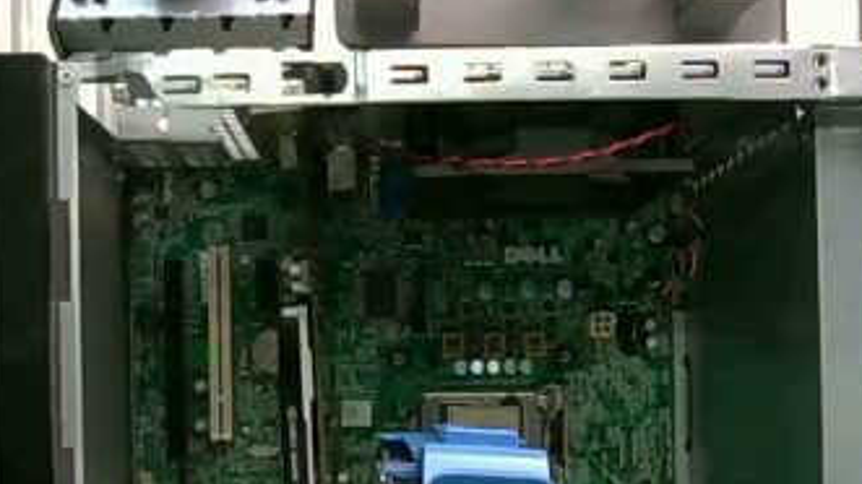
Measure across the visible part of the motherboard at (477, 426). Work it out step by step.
True size ≈ 24.2 cm
Edges: (136, 426), (675, 426)
Size in the image = 675 − 136 = 539 px
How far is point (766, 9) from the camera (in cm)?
48.2
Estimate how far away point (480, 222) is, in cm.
46.3
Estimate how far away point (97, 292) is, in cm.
41.5
